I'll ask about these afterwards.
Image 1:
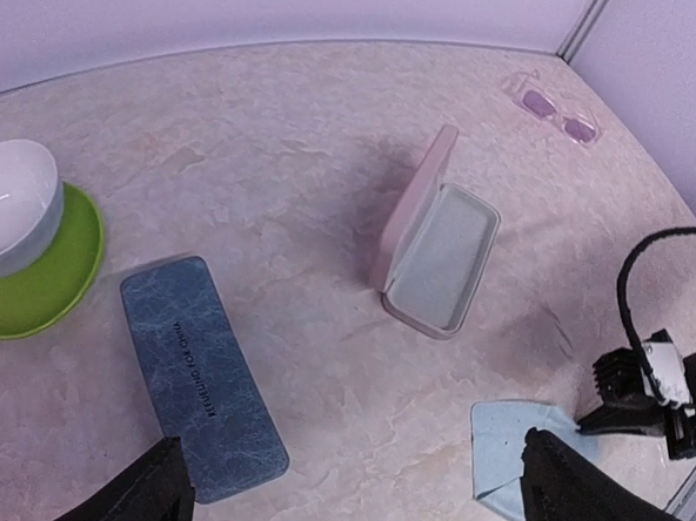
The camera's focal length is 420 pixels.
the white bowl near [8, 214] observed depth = 269 millimeters
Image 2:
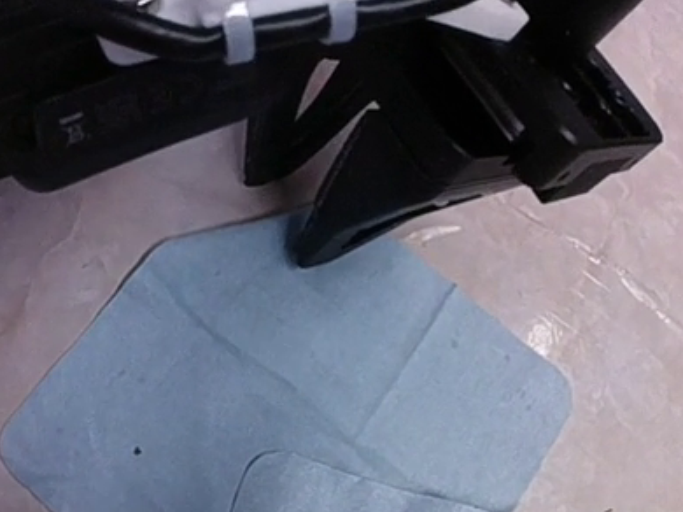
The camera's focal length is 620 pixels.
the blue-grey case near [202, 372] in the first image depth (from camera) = 242 millimeters
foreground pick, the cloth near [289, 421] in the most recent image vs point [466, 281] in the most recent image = The cloth near [289, 421] in the most recent image
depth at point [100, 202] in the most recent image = 191 millimeters
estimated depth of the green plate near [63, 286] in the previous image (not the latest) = 271 millimeters
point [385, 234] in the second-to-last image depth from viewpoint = 277 millimeters
